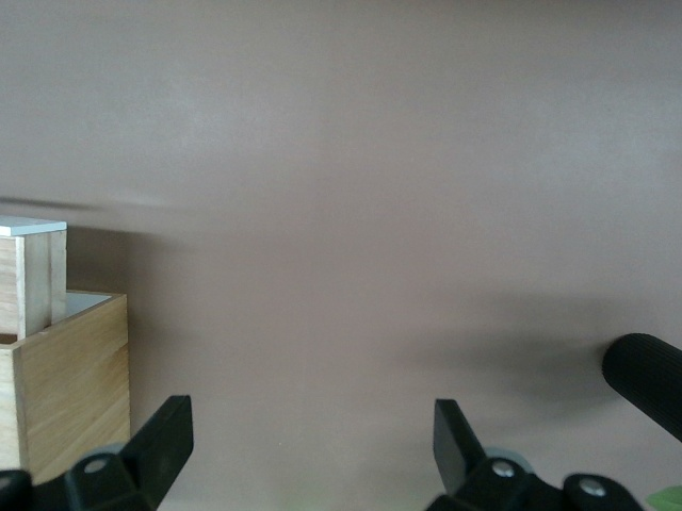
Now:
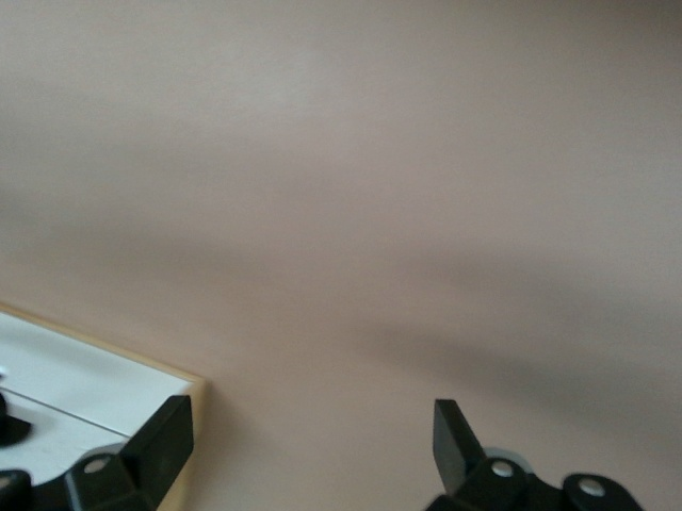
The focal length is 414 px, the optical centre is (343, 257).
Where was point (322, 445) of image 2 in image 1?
[219, 322]
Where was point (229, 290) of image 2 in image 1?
[123, 219]
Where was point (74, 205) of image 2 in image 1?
out of view
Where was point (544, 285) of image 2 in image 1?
[331, 161]
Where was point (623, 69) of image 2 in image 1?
[335, 14]
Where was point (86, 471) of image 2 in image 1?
on the gripper
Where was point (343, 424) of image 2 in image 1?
[229, 300]
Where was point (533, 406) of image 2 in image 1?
[350, 248]
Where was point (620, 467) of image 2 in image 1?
[416, 275]
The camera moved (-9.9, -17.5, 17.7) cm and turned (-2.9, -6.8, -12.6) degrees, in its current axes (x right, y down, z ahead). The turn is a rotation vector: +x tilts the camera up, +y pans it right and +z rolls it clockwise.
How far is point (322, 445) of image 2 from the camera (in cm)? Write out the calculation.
Same point in image 1: (219, 322)
Lens distortion: small
With the camera's turn undone = (219, 322) rotated by (2.9, 6.8, 12.6) degrees = (263, 277)
Shift in y = 277 - 445 = -168 px
Pixels from centre = 277 - 257 = 20 px
Depth = (focal length * move down - pixels from centre * move ahead) / shift = (414 * (-17.5) - 20 * 17.7) / (-168) = (-7245 - 354) / (-168) = -7599 / (-168) = 45.2 cm
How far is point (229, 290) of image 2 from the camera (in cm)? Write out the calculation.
Same point in image 1: (123, 219)
Lens distortion: small
With the camera's turn undone = (123, 219) rotated by (2.9, 6.8, 12.6) degrees = (196, 160)
Shift in y = 160 - 290 = -130 px
Pixels from centre = 160 - 257 = -97 px
Depth = (focal length * move down - pixels from centre * move ahead) / shift = (414 * (-17.5) - (-97) * 17.7) / (-130) = (-7245 - (-1716.9)) / (-130) = -5528.1 / (-130) = 42.5 cm
